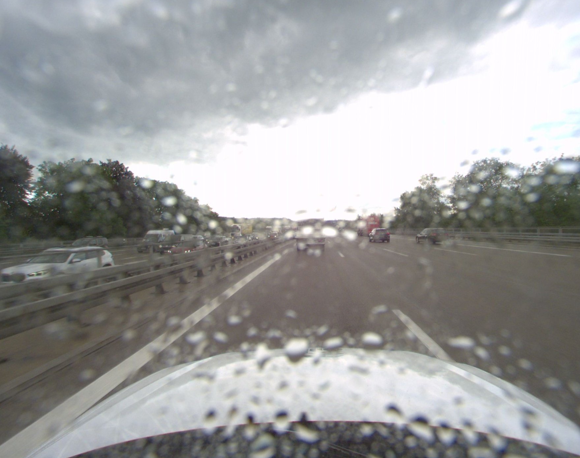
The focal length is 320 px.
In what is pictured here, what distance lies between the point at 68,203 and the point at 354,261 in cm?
5572

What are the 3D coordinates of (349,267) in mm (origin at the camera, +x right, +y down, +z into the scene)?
(2375, 1510, 12471)

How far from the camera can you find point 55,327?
507 cm

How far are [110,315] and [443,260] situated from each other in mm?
13311

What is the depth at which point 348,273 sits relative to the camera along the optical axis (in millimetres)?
10673

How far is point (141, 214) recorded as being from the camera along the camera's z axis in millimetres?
69936

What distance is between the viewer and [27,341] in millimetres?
4477

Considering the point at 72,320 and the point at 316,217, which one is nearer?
the point at 72,320

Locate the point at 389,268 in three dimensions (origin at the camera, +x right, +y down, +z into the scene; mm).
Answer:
(3785, 1487, 11815)

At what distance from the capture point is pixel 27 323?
3984 millimetres

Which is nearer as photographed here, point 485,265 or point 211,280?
point 211,280

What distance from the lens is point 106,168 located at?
6314 cm

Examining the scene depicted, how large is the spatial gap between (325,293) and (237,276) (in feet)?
14.0

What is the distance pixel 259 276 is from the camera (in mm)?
10721

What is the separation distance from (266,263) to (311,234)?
574 centimetres

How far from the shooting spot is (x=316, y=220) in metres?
22.7

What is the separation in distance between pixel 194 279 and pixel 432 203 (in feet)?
240

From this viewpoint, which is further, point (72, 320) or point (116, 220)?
point (116, 220)

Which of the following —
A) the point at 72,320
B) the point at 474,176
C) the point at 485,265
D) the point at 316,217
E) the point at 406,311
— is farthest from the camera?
the point at 474,176

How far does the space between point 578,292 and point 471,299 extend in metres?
2.74

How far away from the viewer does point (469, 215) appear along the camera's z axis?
163 feet

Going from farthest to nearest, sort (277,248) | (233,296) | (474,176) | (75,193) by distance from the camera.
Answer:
(474,176)
(75,193)
(277,248)
(233,296)

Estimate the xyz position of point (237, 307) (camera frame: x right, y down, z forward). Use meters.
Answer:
(-1.00, 1.53, 6.43)
